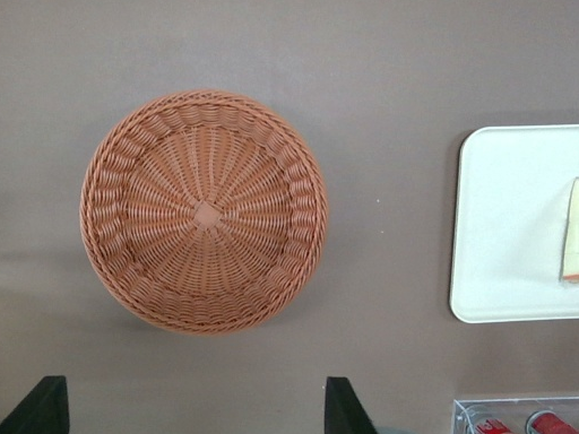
**Question:** What is the projected distance from the fingertips to the basket at (205,200) along the approach direction?
**Answer:** ~41 centimetres

**Question:** how far up or down should you move the gripper, in its own frame, to line up on the basket at (205,200)?
**Answer:** 4 centimetres up

